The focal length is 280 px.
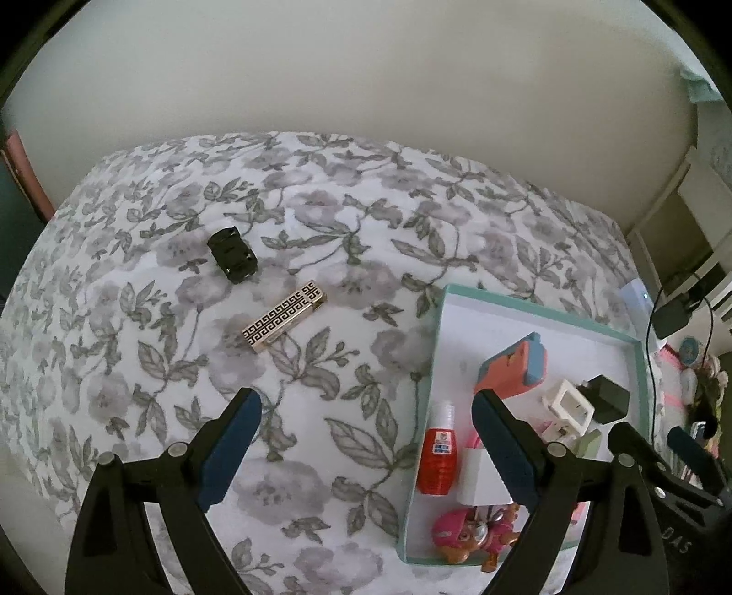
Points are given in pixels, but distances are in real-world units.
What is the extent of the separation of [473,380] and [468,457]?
78mm

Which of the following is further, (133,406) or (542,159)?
(542,159)

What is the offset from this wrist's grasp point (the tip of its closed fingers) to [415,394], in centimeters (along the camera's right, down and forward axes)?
(4.2, 3.1, 9.4)

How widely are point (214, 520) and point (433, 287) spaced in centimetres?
29.5

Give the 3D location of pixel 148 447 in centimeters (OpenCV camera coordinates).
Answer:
(-19.7, 12.0, 17.8)

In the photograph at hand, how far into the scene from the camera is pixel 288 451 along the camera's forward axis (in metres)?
0.196

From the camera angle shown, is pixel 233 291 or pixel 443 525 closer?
pixel 443 525

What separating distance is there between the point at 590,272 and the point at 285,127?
0.562 meters

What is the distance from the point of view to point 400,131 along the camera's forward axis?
407mm

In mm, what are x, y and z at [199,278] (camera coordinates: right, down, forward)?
(-176, -39, 260)

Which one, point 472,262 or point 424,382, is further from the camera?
point 472,262

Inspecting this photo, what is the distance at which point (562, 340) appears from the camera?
251 millimetres

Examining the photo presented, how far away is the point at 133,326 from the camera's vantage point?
0.229 metres

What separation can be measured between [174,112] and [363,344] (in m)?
0.627

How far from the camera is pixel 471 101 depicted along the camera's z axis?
0.334m

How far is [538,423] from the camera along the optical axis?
0.694ft

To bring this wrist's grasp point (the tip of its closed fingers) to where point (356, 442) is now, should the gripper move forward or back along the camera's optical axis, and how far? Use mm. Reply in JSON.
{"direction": "forward", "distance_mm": 74}

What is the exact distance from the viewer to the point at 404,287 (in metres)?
0.269

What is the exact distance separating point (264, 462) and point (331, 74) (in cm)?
52.7

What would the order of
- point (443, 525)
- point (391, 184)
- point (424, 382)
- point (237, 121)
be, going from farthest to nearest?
1. point (237, 121)
2. point (391, 184)
3. point (424, 382)
4. point (443, 525)

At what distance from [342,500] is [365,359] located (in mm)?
119

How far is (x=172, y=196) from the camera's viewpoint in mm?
323

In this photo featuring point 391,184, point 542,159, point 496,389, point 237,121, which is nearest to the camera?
point 496,389

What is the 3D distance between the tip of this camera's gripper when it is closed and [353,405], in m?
0.095

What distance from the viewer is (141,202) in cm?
31.8

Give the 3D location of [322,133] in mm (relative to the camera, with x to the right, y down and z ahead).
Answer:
(-71, -303, 397)

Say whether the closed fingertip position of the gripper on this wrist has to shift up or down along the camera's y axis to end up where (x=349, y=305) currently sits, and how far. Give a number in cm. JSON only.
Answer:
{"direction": "up", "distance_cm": 4.3}
